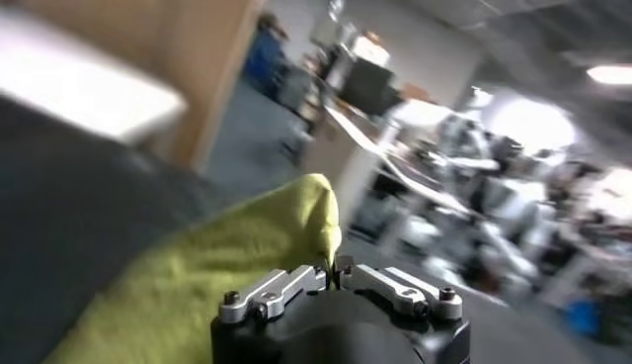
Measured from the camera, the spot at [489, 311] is 72.9 centimetres away.
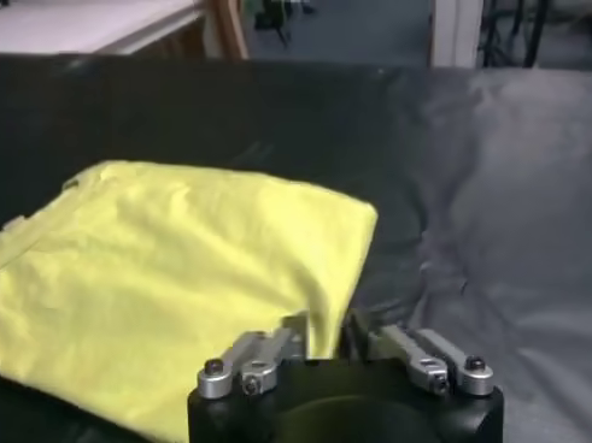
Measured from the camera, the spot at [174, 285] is 26.5 centimetres away.
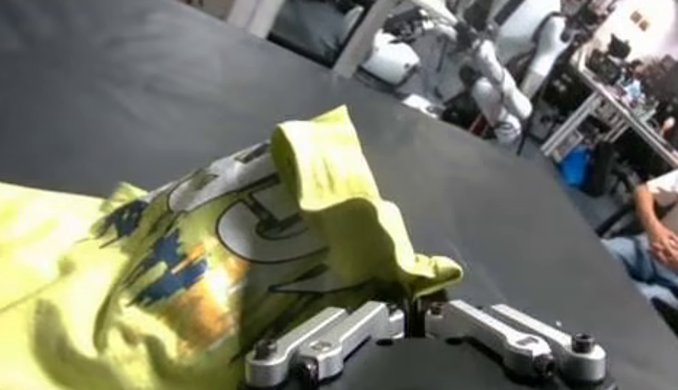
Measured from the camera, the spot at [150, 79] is 43.0 centimetres away.
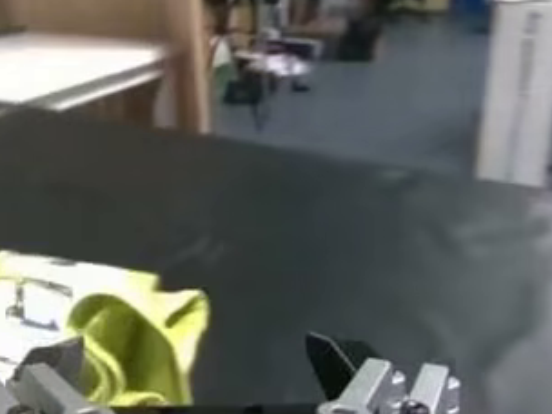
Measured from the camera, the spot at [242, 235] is 47.1 centimetres away.
